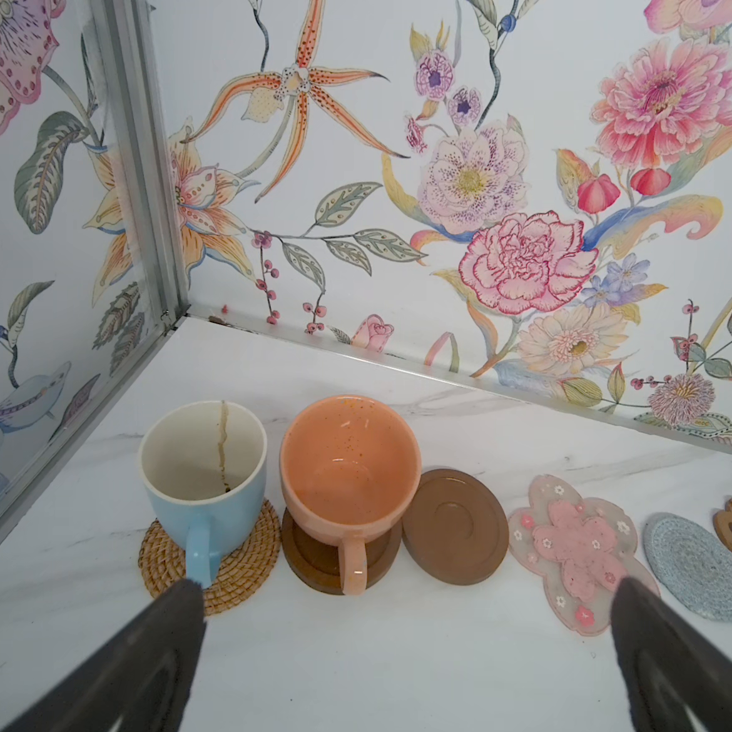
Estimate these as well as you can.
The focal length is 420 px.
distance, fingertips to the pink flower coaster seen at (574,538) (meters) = 0.404
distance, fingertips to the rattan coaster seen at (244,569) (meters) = 0.303
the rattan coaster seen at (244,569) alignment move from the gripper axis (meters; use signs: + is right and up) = (-0.130, -0.207)
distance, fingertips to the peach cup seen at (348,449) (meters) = 0.327
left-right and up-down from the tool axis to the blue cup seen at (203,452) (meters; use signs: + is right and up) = (-0.165, -0.128)
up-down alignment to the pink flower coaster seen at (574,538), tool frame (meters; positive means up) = -0.260
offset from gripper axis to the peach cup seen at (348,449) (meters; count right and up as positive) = (-0.053, -0.168)
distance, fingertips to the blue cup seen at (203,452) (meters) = 0.305
